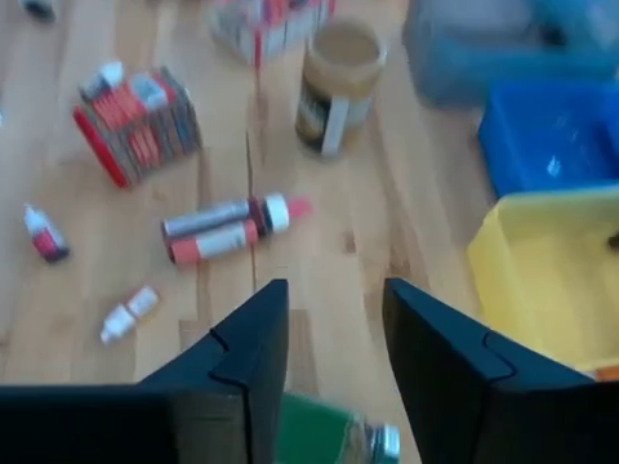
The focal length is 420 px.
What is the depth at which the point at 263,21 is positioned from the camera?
39.5cm

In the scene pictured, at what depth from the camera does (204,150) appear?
37.8cm

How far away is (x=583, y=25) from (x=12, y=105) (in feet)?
1.842

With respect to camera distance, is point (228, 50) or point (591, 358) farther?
point (228, 50)

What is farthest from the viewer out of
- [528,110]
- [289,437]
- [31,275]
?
[528,110]

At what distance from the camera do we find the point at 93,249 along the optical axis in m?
0.328

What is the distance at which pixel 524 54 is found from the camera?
362 millimetres

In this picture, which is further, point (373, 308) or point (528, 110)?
point (528, 110)

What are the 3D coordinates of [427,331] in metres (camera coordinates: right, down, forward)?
(0.022, 0.019, 0.079)

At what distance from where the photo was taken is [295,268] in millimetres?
340

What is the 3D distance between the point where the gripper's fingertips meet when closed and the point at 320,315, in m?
0.222

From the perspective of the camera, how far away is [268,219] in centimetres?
32.7

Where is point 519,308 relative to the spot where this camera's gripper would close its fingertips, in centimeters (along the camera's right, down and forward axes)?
(13.4, 3.4, 17.7)

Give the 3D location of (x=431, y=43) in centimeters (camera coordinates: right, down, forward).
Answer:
(11.0, -17.1, 37.9)

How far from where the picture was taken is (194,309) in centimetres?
31.7

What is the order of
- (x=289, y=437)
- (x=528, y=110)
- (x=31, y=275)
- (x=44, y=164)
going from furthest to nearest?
(x=528, y=110) > (x=44, y=164) > (x=31, y=275) > (x=289, y=437)

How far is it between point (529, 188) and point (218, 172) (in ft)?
0.846

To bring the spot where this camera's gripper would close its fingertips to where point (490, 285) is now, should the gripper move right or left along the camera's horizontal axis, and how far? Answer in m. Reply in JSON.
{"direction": "right", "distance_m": 0.130}

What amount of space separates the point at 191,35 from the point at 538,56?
33.5cm

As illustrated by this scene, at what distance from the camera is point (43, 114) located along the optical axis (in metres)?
0.374

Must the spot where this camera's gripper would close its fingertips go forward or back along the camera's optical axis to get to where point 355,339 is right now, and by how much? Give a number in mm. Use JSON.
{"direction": "forward", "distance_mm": 213}

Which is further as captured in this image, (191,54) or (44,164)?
(191,54)

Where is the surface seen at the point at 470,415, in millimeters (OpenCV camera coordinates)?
(25, 28, 65)

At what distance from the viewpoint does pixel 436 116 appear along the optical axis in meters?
0.424

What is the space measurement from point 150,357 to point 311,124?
0.218 meters

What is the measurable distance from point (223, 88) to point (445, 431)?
1.297 feet

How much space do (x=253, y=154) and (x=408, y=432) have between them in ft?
0.852
